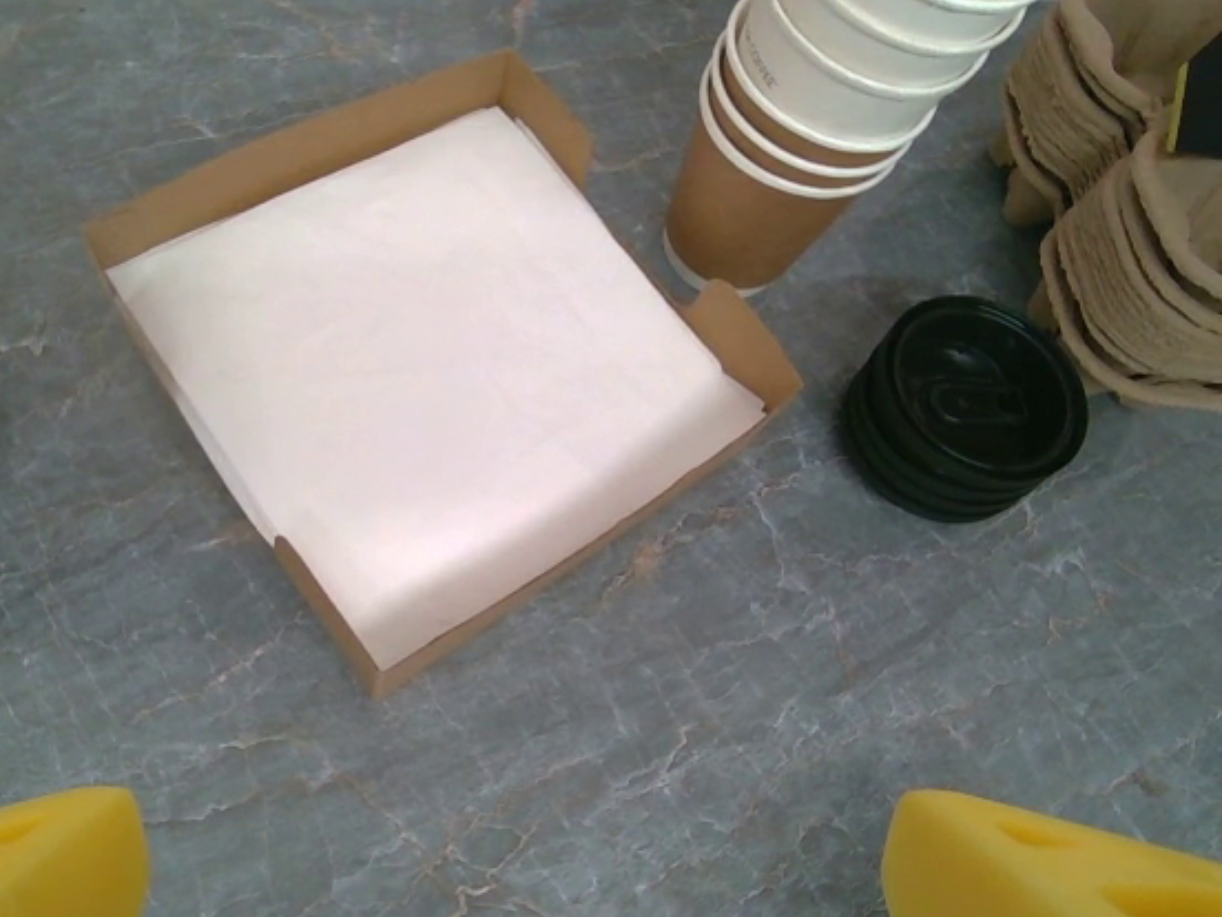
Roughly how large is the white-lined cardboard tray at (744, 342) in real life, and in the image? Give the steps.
True size ≈ 21.4 cm
Edges: (299, 124), (594, 547)
Size in pixels = sqrt((594 - 299)^2 + (547 - 124)^2) = 516 px
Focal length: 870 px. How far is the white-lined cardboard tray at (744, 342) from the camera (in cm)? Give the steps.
Depth = focal length * true size / size in pixels = 870 * 21.4 / 516 = 36.1 cm
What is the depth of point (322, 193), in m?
0.380
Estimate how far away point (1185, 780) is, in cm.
37.7
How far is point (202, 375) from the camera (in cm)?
33.9
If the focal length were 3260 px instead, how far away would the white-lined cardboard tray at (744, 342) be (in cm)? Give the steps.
Depth = focal length * true size / size in pixels = 3260 * 21.4 / 516 = 135.2 cm
